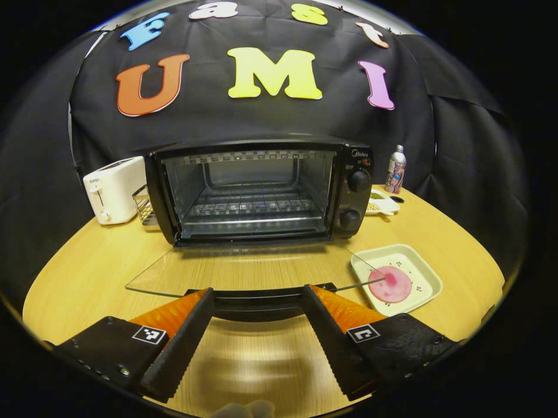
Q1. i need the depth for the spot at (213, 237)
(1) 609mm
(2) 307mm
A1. 2

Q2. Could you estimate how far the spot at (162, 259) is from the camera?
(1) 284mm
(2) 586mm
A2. 1

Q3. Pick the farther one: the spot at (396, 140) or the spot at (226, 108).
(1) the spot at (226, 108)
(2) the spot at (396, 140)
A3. 2

